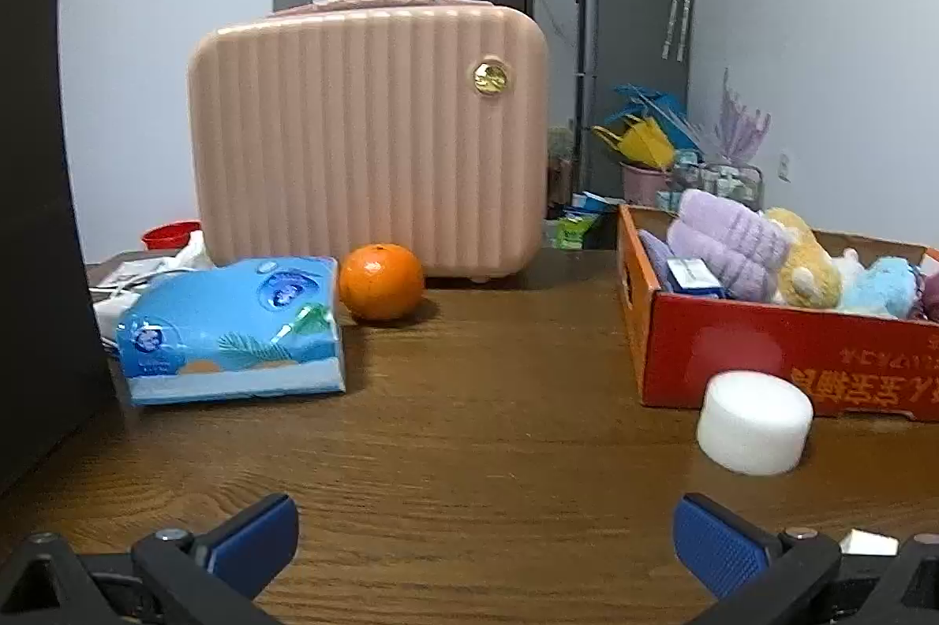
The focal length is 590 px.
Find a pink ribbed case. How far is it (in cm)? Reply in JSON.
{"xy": [343, 123], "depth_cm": 43.0}
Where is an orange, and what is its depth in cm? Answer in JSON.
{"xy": [383, 277], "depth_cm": 41.2}
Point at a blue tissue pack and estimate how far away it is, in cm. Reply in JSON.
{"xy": [243, 329], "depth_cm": 30.9}
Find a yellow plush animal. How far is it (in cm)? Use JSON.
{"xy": [808, 280], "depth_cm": 41.4}
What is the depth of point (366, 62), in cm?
40.8
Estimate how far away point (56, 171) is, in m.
0.250
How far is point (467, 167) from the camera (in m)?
0.448
